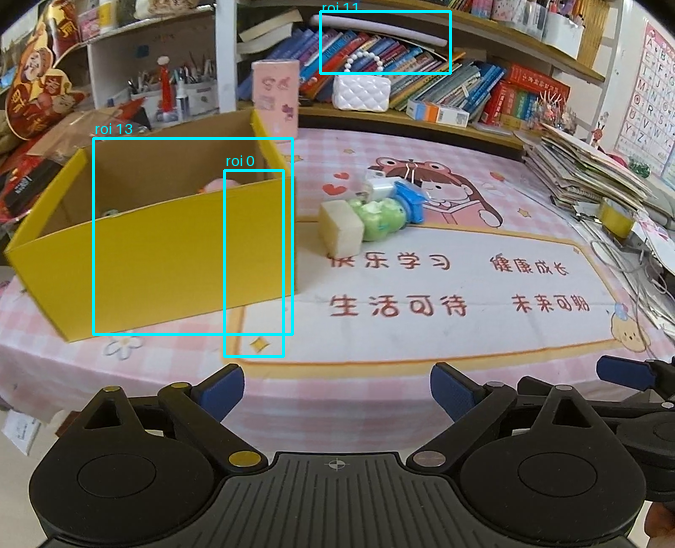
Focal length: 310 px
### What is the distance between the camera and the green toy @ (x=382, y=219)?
Its depth is about 0.334 m.

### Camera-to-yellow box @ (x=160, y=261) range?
It's about 0.214 m away.

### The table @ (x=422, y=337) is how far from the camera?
Roughly 0.269 m.

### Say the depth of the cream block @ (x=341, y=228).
About 0.302 m.

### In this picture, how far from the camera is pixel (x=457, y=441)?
That's 0.065 m.

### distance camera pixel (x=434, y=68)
Roughly 0.591 m.

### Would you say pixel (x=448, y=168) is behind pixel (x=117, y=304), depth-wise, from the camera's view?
yes

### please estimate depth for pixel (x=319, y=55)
0.573 m.

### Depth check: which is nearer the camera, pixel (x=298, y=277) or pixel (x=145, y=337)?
The nearer one is pixel (x=145, y=337).

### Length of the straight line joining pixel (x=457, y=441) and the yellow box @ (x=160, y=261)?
Close to 0.229 m.

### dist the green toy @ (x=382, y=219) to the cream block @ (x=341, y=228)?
That's roughly 0.057 m.

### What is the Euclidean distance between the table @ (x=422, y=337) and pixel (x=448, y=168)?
It's about 0.409 m.

